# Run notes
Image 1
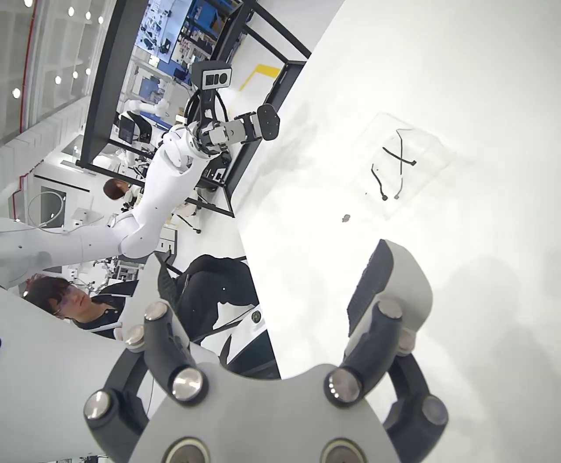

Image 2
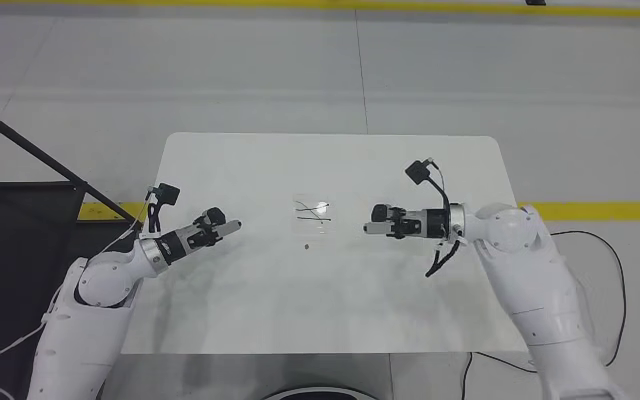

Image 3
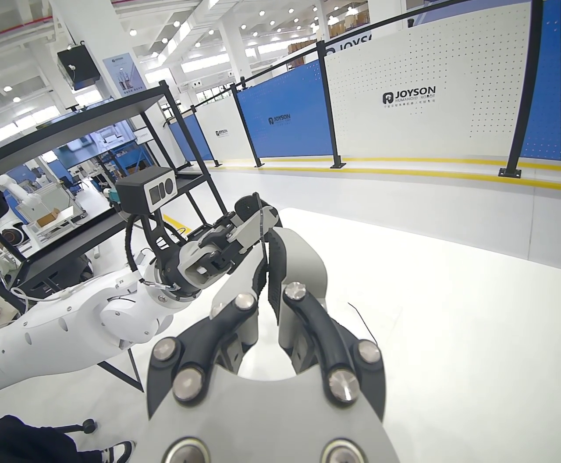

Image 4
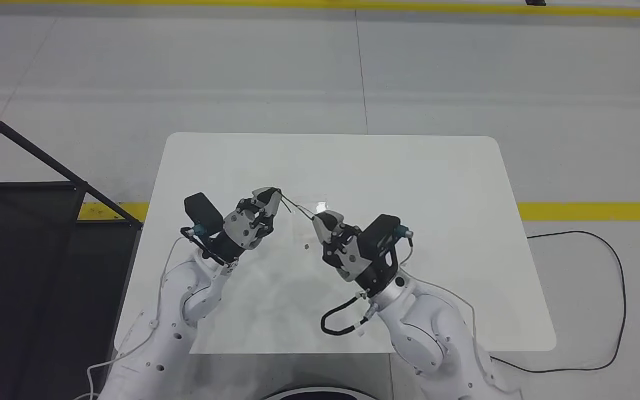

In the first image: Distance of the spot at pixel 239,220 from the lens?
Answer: Around 62 cm
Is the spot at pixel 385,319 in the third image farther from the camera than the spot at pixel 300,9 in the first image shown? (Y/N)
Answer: N
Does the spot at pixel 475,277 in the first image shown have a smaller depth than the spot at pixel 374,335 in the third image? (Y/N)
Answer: Y
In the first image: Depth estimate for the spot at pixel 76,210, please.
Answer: Around 397 cm
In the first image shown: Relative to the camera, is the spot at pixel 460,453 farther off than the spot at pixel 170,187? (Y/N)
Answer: N
